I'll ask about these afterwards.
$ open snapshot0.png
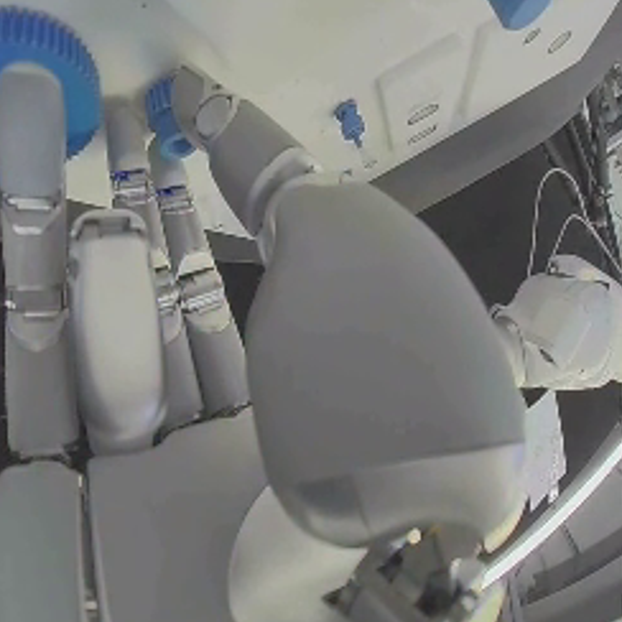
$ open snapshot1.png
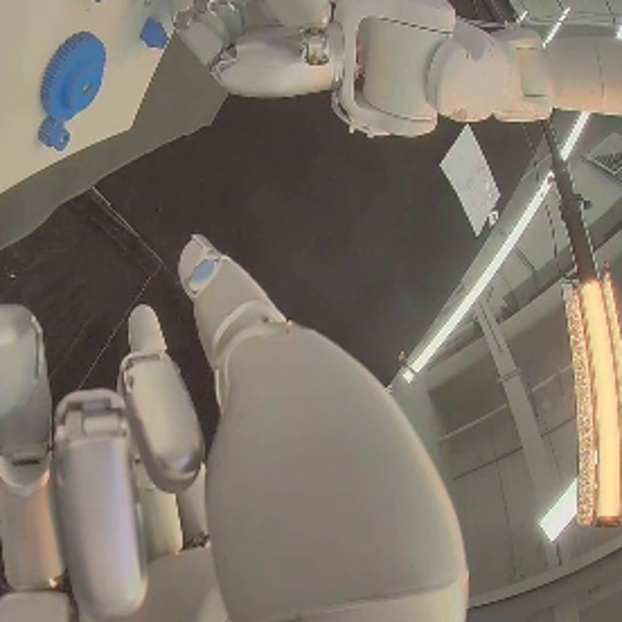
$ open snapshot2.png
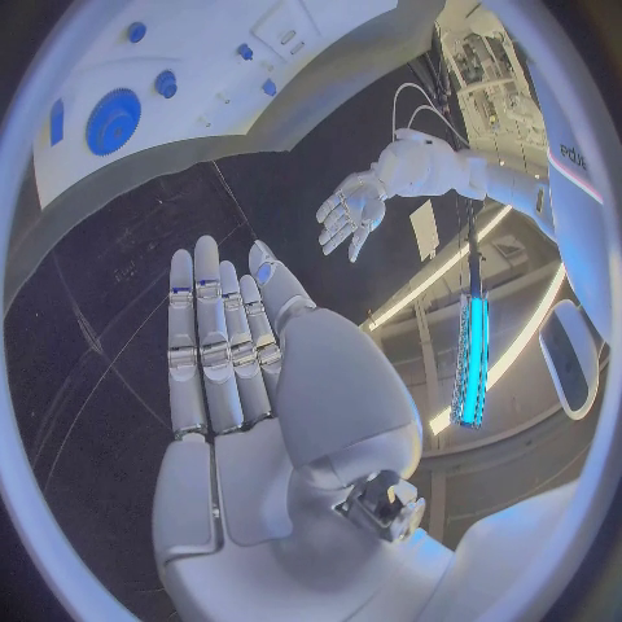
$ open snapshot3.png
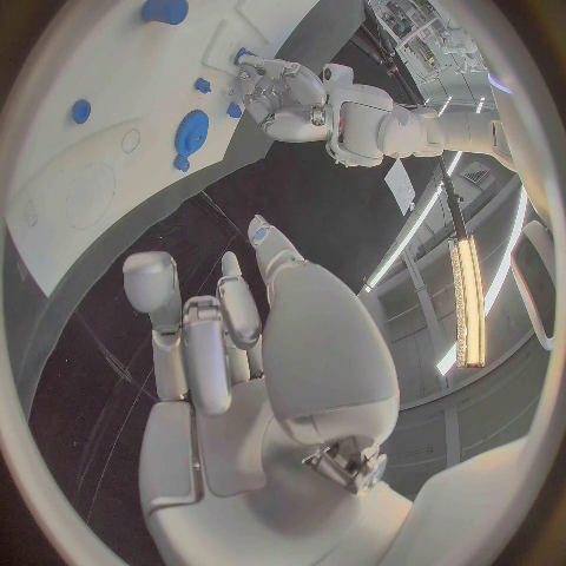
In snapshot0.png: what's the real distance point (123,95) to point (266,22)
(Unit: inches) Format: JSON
{"result_in": 2.4}
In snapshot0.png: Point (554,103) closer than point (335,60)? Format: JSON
{"result": false}
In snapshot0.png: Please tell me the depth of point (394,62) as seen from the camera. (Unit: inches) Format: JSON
{"result_in": 6.2}
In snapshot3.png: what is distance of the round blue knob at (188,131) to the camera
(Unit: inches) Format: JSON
{"result_in": 6.3}
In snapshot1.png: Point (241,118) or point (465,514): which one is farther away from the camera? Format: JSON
{"result": "point (465,514)"}
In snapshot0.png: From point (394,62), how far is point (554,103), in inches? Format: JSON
{"result_in": 14.5}
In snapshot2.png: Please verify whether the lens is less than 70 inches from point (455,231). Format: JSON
{"result": true}
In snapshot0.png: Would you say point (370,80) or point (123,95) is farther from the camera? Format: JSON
{"result": "point (370,80)"}
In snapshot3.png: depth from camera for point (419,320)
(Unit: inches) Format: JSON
{"result_in": 77.1}
